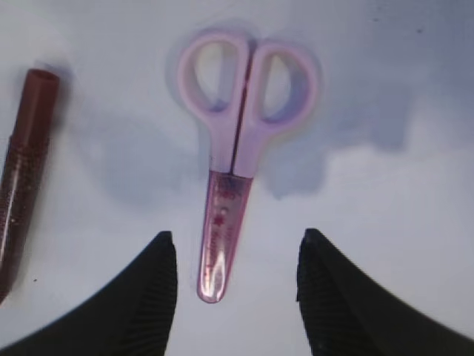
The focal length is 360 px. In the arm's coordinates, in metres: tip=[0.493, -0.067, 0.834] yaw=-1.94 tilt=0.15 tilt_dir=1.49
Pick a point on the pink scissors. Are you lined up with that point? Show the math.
Pink scissors: at (241, 130)
Spot straight below the gripper: (245, 189)
Offset right in the image ~ -0.002 m
Offset up in the image ~ 0.025 m
Image right, in the arm's axes = (cos(yaw), sin(yaw)) = (cos(-1.94), sin(-1.94)) = (-0.361, -0.933)
Image up, in the arm's axes = (-sin(yaw), cos(yaw)) = (0.933, -0.361)
Move = offset right * image right + offset up * image up = -0.002 * (-0.361, -0.933) + 0.025 * (0.933, -0.361) = (0.024, -0.007) m
Goal = tip + move = (0.493, -0.067) + (0.024, -0.007) = (0.517, -0.074) m
Distance to move = sqrt(0.024**2 + (-0.007)**2) = 0.025 m
Lined up (within 0.02 m)? 0.025 >= 0.02, so no
